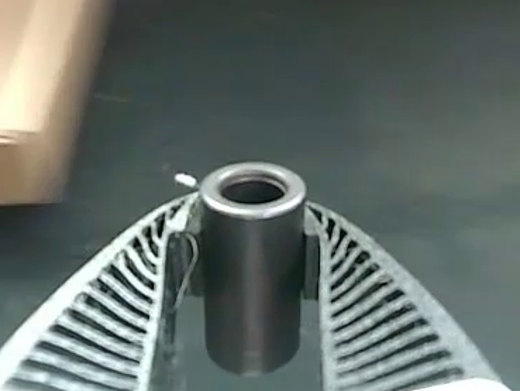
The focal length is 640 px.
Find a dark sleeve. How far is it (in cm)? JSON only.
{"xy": [251, 281], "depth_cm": 11.9}
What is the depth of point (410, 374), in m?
0.09
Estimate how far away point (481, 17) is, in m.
0.35
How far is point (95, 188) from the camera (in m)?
0.27
